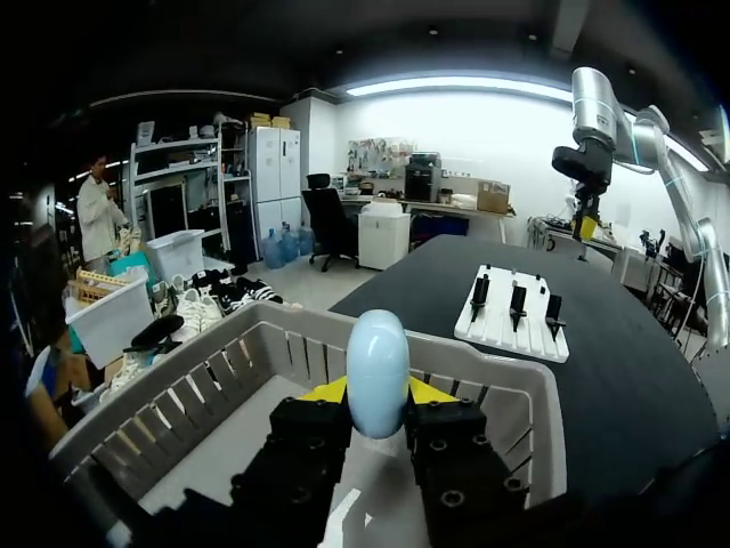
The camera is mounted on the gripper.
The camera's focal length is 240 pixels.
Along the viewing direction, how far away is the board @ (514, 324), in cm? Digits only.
28
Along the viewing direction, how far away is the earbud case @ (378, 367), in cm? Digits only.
8
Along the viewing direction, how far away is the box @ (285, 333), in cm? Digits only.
20
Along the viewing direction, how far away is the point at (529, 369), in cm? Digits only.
12
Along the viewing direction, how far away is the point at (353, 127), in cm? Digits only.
331
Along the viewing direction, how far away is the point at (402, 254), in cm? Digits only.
265
